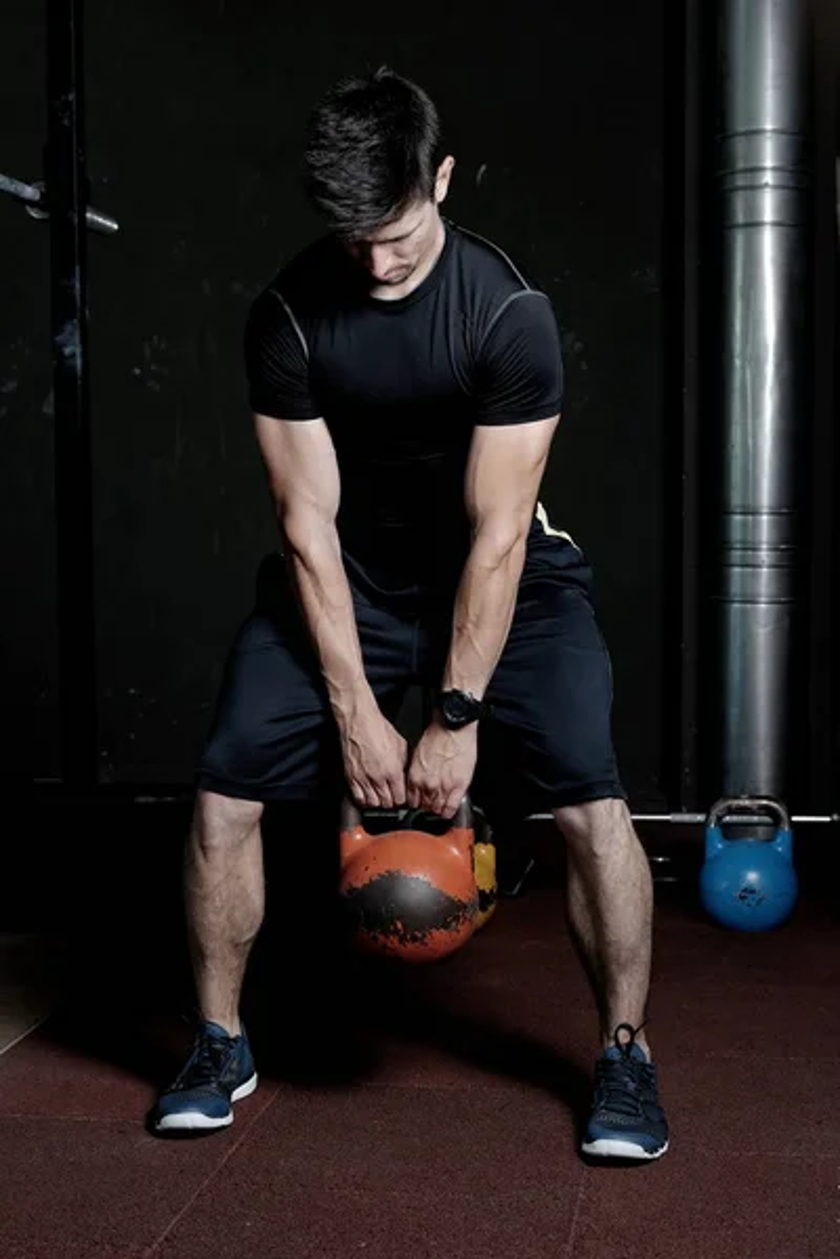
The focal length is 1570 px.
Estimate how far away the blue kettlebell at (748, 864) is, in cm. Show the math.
Opposite edges: (748, 797), (748, 932)
Actual span ≈ 30.3 cm
Span in the image = 932 − 797 = 135 px
Distance = focal length × actual span / span in the image = 1570 × 30.3 / 135 = 352.4 cm
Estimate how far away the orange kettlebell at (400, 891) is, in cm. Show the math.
Opposite edges: (413, 812), (413, 962)
Actual span ≈ 22.2 cm
Span in the image = 962 − 812 = 150 px
Distance = focal length × actual span / span in the image = 1570 × 22.2 / 150 = 232.4 cm
